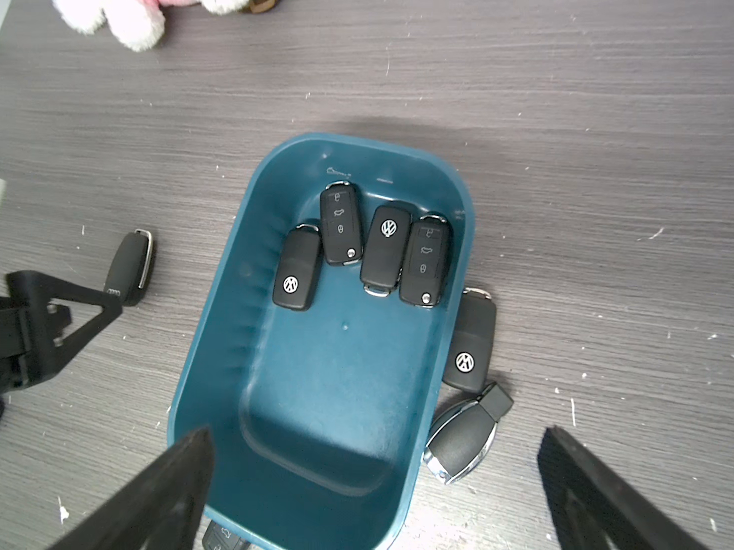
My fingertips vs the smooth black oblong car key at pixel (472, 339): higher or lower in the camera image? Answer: lower
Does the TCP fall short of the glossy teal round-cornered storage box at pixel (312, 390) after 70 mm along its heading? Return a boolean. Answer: true
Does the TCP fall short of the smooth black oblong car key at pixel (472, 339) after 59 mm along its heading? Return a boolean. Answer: true
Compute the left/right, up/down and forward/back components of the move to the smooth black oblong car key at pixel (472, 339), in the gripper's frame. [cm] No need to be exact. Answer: right: 6, then down: 8, then forward: 13
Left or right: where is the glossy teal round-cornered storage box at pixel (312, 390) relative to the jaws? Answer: left
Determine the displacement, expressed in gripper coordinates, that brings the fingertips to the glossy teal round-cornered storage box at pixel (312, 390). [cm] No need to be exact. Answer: left: 6, then down: 13, then forward: 14
